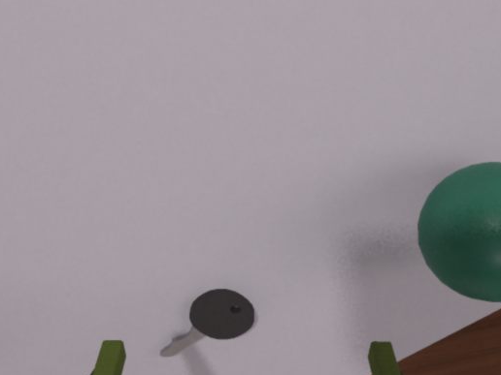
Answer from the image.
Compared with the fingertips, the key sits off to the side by 13 mm left.
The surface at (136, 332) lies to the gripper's left.
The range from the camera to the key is 189 mm.
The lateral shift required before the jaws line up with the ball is 62 mm right.
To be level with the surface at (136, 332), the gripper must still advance 36 mm.
